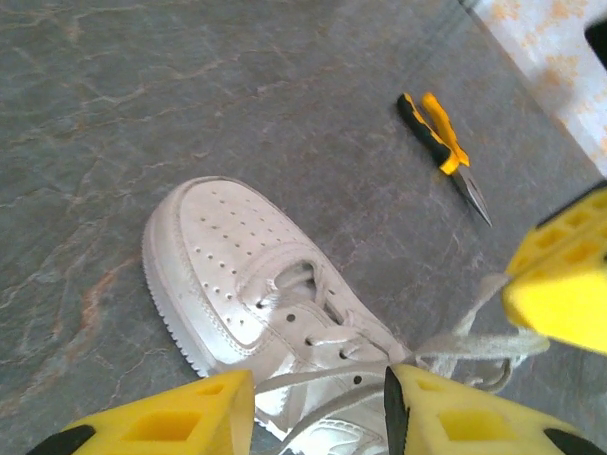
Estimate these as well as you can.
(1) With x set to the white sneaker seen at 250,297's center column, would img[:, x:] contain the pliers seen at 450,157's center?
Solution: yes
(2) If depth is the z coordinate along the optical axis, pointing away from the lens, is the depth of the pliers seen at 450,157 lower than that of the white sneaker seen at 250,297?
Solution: no
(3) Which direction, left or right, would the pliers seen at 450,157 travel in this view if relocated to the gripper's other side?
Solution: left
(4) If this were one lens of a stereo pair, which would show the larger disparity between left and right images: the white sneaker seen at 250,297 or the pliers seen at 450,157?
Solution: the white sneaker
